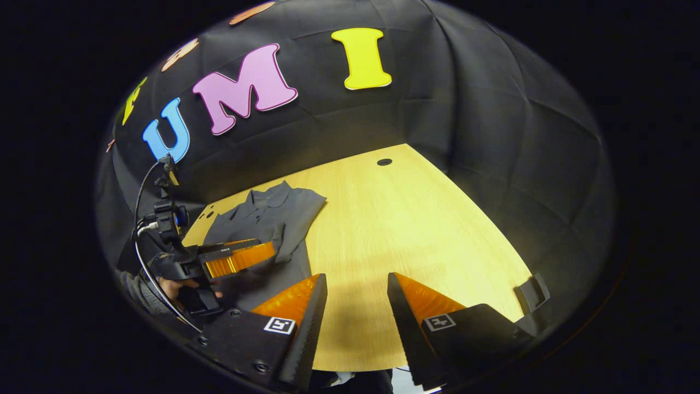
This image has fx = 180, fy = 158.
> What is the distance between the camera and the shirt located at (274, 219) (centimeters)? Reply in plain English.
Its depth is about 47.7 centimeters.
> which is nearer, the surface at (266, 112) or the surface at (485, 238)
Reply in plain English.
That would be the surface at (485, 238).
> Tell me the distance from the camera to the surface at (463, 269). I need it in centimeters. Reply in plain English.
The surface at (463, 269) sits about 22.3 centimeters away.
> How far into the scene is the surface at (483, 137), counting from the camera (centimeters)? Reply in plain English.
Roughly 43.3 centimeters.
